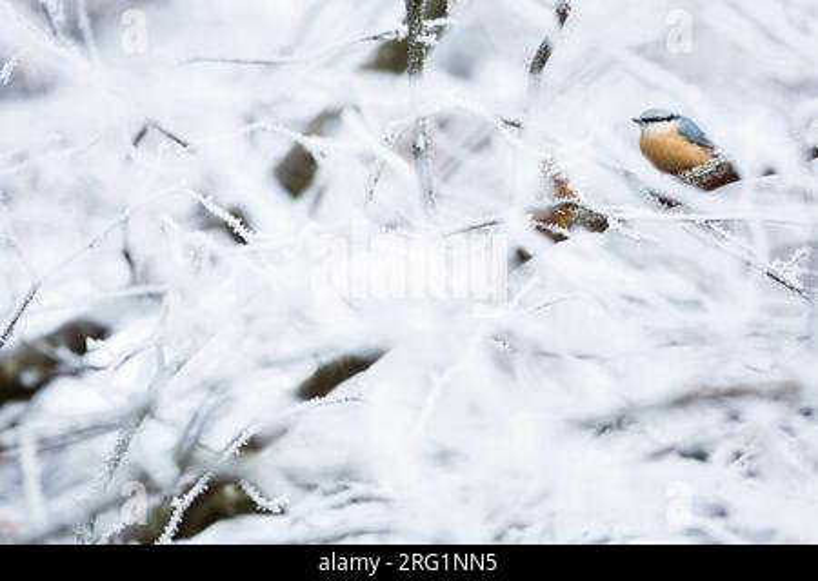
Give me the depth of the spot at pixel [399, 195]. roughly 145.7 cm
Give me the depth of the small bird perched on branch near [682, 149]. roughly 143.3 cm
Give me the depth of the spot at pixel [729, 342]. roughly 138.9 cm
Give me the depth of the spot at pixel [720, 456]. roughly 139.4 cm
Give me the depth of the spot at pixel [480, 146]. roughly 157.7 cm
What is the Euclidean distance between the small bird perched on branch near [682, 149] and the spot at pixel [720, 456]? roughly 29.6 cm
